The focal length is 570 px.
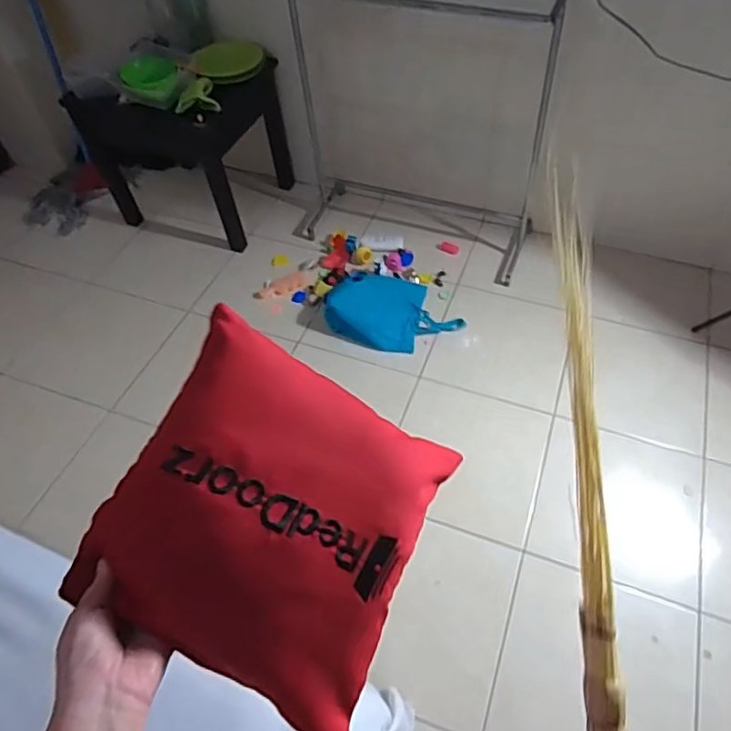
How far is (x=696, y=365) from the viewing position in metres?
1.507

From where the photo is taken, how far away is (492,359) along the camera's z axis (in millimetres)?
1678

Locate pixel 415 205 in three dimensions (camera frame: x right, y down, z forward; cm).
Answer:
(19.2, -60.2, 209.7)

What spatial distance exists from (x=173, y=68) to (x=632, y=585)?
1.875 metres

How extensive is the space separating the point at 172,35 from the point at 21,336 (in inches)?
43.95

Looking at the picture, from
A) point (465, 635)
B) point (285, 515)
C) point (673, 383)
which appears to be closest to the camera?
point (285, 515)

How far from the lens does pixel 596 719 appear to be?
40.2 cm

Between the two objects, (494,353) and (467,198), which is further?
(467,198)

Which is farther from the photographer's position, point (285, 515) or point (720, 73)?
point (720, 73)

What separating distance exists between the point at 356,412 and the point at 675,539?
1.248 meters

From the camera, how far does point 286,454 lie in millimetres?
452

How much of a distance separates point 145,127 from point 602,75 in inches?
63.10

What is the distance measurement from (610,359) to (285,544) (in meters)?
1.419

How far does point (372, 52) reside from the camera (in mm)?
1782

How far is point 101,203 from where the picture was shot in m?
2.180

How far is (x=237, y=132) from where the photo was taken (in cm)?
183.5

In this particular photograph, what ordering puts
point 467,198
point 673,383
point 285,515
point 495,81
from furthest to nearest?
1. point 467,198
2. point 495,81
3. point 673,383
4. point 285,515

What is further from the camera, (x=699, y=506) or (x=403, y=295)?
(x=403, y=295)

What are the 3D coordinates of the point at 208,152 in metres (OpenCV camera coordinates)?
(-0.482, -0.663, 1.764)

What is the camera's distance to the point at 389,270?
6.112ft

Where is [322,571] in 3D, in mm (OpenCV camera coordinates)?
(-31, 155, 446)

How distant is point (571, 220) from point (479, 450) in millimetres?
855

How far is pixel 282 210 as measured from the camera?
2.199m
